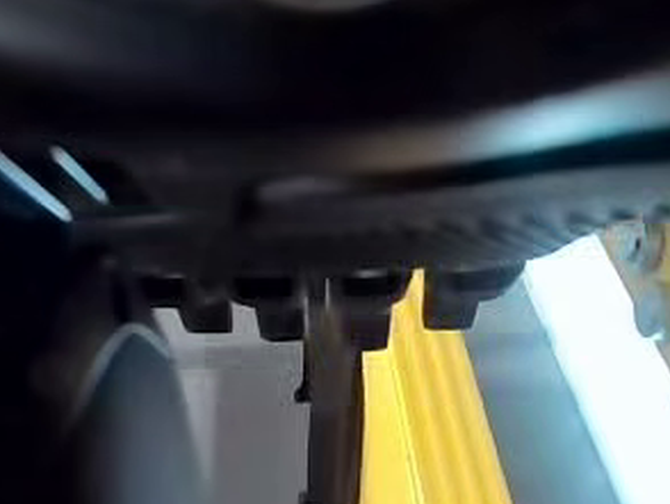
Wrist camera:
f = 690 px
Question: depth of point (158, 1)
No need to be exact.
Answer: About 5 cm.

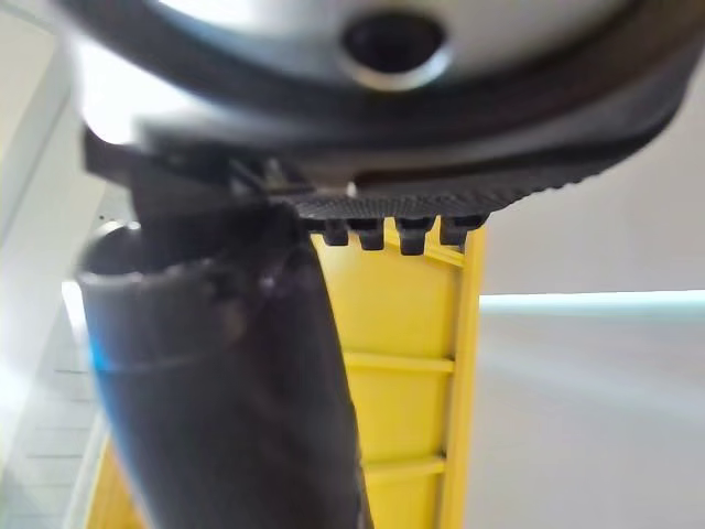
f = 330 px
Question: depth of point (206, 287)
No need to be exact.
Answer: About 5 cm.

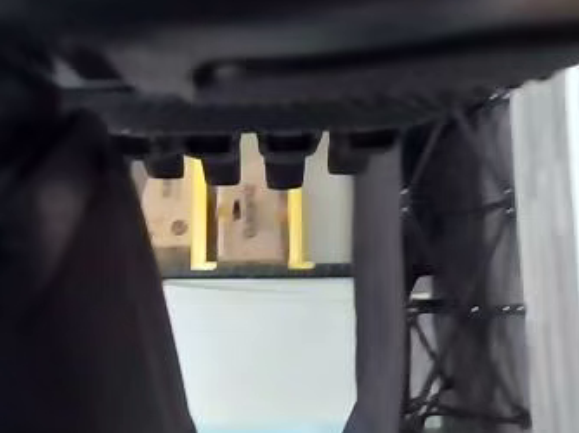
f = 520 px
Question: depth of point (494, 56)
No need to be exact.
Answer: About 6 cm.

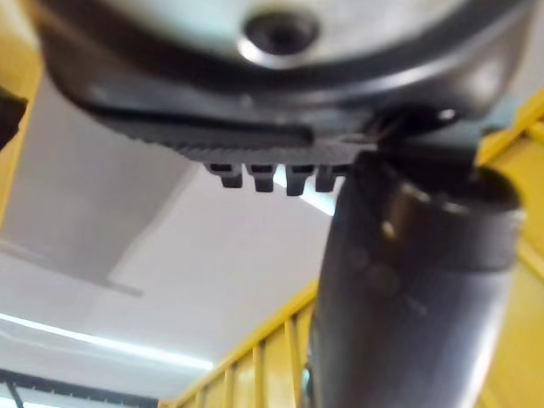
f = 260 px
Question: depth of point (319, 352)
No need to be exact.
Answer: About 7 cm.

